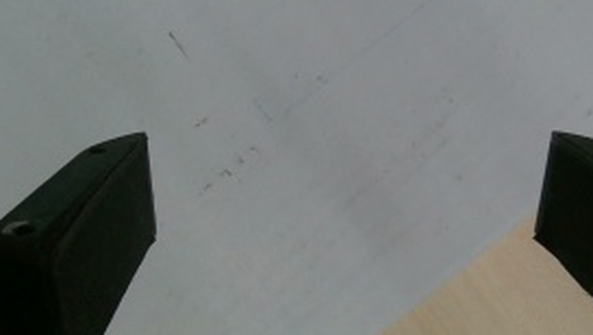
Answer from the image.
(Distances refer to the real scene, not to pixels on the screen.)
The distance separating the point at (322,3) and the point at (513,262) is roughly 18 cm.
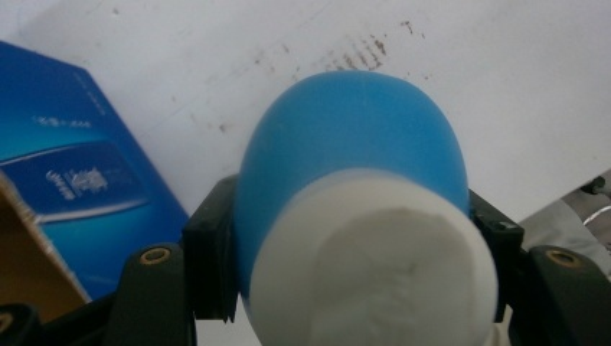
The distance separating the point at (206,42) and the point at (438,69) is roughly 24 cm.
